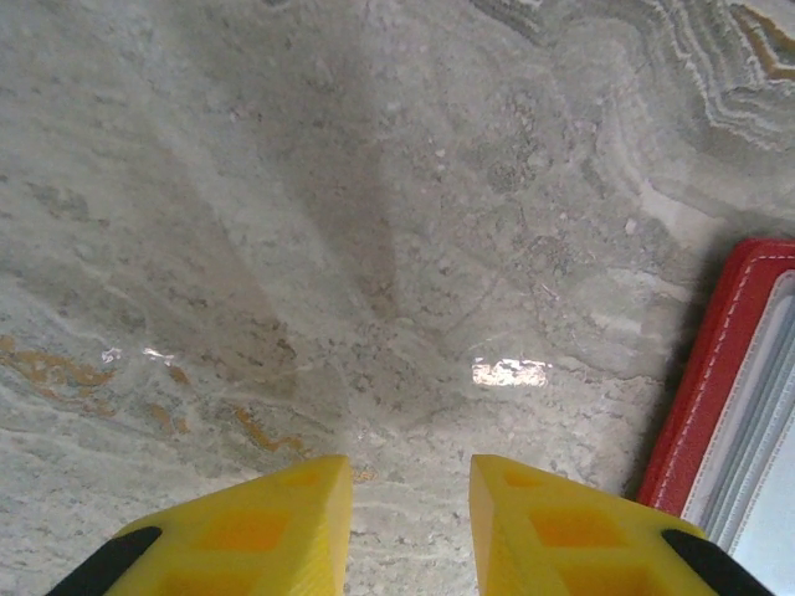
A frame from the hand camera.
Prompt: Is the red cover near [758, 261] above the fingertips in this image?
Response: yes

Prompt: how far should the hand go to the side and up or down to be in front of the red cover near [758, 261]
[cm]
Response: 6.9 cm right, 3.7 cm up

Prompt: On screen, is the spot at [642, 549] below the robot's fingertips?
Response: yes

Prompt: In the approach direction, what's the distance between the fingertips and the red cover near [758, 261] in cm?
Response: 2.1 cm

